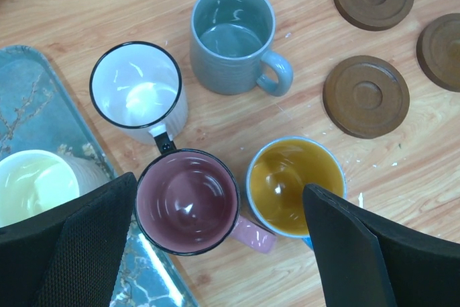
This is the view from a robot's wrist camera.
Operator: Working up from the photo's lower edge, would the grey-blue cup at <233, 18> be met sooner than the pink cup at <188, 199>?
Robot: no
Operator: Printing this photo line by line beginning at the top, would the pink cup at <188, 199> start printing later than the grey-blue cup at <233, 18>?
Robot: yes
